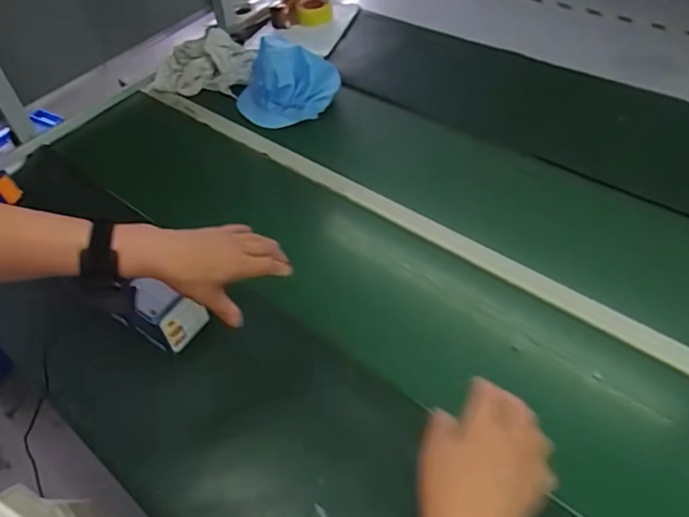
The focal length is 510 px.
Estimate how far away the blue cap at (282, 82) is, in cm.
112.5
